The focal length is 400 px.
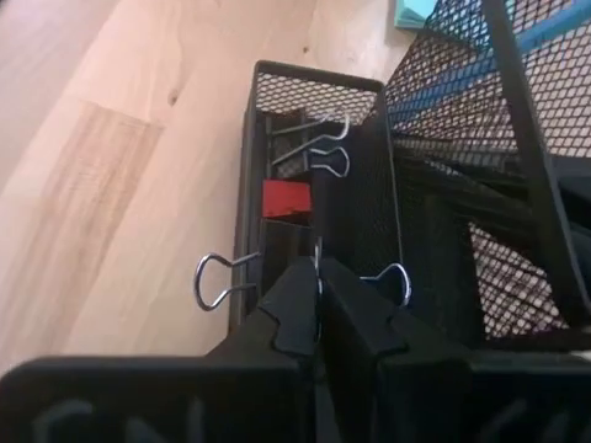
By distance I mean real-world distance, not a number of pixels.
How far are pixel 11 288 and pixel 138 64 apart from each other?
10.7 centimetres

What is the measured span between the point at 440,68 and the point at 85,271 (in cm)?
13.7

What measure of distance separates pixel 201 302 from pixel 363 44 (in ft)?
0.506

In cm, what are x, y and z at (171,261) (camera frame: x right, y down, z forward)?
(-4.7, 1.5, 15.0)

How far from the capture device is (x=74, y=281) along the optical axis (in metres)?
0.140

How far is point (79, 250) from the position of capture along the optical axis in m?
0.144

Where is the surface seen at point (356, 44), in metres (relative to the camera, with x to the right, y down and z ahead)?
(0.031, -0.091, 0.209)

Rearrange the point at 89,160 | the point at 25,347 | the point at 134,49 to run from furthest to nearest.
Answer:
the point at 134,49 → the point at 89,160 → the point at 25,347

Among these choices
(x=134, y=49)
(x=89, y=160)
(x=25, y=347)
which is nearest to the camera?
(x=25, y=347)

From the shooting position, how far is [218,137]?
6.81 inches

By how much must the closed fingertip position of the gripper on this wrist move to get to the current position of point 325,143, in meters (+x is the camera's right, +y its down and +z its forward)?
(0.008, -0.051, 0.056)

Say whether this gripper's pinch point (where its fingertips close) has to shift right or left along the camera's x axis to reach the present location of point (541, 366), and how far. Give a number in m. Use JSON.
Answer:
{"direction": "right", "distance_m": 0.017}

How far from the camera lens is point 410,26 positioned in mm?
222

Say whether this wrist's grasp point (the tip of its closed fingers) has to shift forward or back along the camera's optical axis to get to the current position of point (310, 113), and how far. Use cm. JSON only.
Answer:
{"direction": "forward", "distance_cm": 5.2}

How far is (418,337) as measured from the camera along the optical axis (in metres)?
0.066

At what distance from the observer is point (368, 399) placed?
0.065 m

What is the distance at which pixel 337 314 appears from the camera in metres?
0.081

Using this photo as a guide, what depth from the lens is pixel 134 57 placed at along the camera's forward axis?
0.178 m

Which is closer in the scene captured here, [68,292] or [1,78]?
[68,292]

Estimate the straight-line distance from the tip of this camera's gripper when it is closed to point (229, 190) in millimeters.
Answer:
72

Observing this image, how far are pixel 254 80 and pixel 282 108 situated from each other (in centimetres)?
1.9

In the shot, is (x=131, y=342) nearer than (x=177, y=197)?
Yes

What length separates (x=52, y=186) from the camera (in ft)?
0.491

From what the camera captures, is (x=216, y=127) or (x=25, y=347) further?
(x=216, y=127)

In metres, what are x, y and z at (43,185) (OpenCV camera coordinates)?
(-0.097, -0.014, 0.149)

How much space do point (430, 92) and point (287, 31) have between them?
0.105m
